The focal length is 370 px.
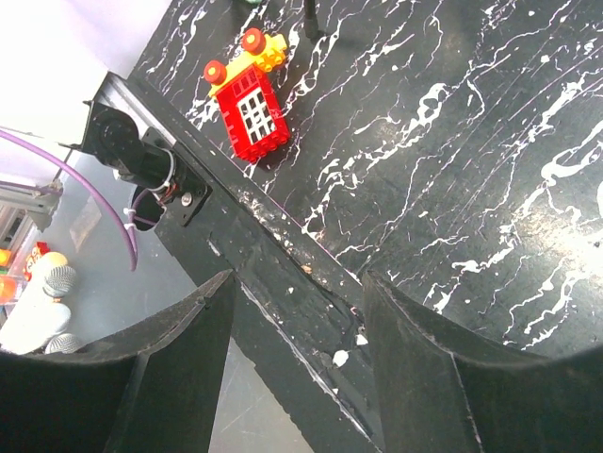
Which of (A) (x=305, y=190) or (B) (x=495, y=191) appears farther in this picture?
(A) (x=305, y=190)

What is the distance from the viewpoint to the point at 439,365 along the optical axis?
67 millimetres

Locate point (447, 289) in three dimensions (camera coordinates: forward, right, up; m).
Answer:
(0.323, 0.127, -0.052)

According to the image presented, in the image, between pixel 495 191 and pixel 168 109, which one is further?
pixel 168 109

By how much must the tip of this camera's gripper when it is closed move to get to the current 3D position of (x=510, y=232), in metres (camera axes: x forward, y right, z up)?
(0.155, 0.174, 0.018)

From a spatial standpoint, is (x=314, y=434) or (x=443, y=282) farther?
(x=314, y=434)

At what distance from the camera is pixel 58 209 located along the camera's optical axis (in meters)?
0.73

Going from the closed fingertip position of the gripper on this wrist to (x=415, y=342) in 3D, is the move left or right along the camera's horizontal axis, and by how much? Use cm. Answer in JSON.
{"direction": "right", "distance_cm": 2.7}

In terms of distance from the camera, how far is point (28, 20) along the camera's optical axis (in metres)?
0.59

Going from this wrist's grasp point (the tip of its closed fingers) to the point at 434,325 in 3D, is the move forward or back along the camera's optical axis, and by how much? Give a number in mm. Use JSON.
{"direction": "back", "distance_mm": 60}

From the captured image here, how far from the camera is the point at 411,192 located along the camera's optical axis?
356 millimetres

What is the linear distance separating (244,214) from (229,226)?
0.03 meters

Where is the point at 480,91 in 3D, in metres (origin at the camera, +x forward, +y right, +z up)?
(0.339, 0.165, 0.128)

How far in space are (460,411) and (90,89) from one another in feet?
2.74

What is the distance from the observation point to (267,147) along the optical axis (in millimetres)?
449

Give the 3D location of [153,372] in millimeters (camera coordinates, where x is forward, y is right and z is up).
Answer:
(68, -28, -26)

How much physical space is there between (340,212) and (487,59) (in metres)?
0.20

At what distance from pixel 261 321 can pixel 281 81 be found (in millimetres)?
299

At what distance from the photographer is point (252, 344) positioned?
42.0 cm

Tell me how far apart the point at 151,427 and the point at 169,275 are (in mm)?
478

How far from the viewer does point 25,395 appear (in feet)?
0.14

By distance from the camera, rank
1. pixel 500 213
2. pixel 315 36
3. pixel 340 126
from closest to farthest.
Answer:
pixel 500 213 → pixel 340 126 → pixel 315 36

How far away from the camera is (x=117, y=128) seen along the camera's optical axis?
1.455 feet

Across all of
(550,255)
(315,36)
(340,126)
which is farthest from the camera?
(315,36)

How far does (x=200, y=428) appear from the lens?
0.325 feet

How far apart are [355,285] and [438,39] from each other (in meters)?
0.26

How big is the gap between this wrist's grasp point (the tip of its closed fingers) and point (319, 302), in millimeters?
249
